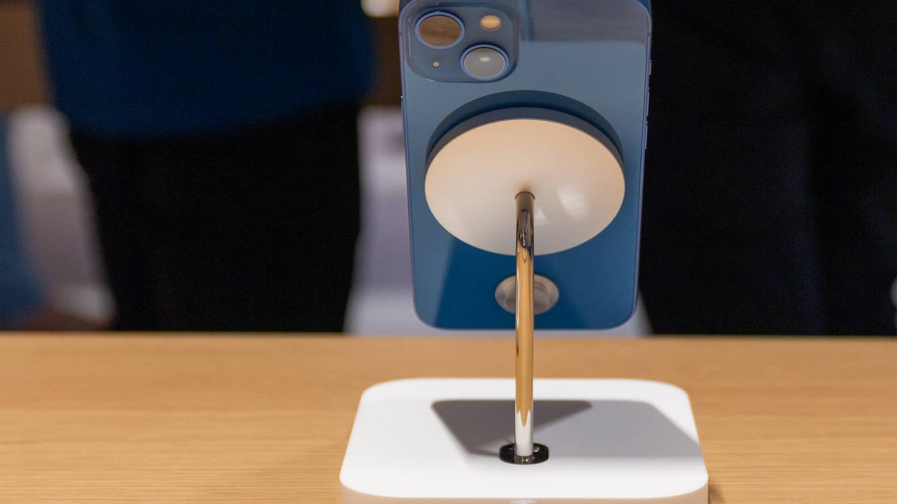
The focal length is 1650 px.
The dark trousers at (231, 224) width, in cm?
about 36 cm
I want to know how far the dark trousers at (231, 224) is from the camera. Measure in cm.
about 225 cm
